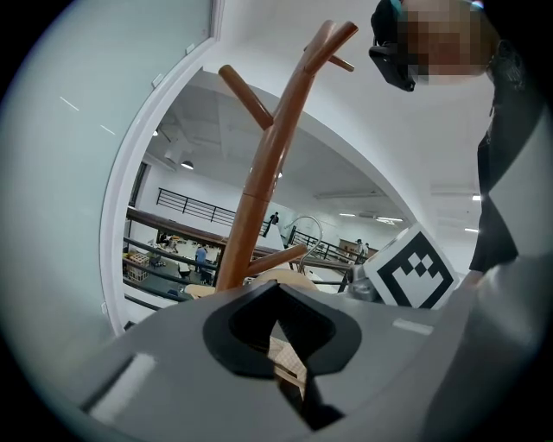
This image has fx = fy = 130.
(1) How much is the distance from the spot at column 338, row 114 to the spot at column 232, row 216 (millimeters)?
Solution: 6791 millimeters.
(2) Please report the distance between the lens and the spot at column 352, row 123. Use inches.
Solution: 47.9 inches.
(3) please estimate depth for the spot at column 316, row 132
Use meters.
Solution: 1.198 meters.
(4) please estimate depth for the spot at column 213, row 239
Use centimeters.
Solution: 95.9 centimeters.
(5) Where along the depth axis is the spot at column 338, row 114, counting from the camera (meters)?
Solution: 1.135 meters.
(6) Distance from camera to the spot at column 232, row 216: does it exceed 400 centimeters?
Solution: Yes.
